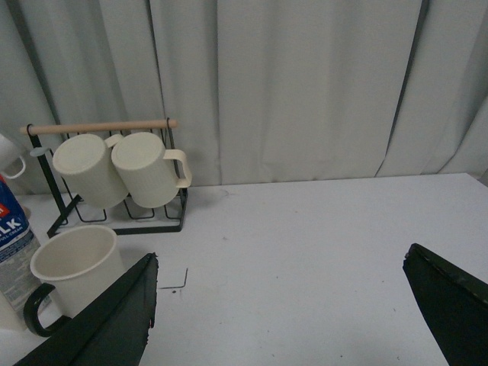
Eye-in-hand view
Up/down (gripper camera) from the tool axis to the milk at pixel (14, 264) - down
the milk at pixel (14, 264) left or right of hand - left
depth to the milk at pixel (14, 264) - 13.1 in
